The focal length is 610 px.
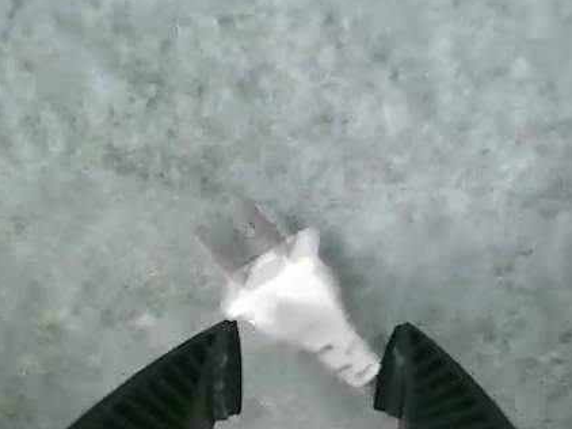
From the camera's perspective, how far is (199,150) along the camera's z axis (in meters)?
0.133

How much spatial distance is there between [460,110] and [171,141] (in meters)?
0.061

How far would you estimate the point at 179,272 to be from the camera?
145 mm

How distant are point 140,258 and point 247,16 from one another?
0.060 metres

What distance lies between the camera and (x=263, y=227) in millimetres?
140

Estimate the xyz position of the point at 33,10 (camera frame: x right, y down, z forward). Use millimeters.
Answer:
(-50, -40, 122)

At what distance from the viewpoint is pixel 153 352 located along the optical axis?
0.156 meters

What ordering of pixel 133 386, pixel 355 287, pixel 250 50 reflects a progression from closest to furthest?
pixel 133 386 < pixel 250 50 < pixel 355 287

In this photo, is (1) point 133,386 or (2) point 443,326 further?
(2) point 443,326

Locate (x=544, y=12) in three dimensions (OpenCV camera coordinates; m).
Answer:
(0.050, -0.039, 0.122)

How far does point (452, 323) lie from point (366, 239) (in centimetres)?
3.2

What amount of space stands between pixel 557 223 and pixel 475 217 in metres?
0.019

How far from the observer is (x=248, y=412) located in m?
0.163

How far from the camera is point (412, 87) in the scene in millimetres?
127

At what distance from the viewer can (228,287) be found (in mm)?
144

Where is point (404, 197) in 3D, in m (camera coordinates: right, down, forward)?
(0.026, -0.004, 0.137)

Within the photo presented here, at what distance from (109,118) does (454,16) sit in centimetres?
7.3

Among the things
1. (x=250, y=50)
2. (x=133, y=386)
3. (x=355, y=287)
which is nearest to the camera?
(x=133, y=386)

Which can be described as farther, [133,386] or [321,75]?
[321,75]

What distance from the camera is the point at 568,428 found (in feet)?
0.548

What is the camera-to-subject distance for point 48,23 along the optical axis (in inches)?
4.85

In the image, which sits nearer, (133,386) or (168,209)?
(133,386)

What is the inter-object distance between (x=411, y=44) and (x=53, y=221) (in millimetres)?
88
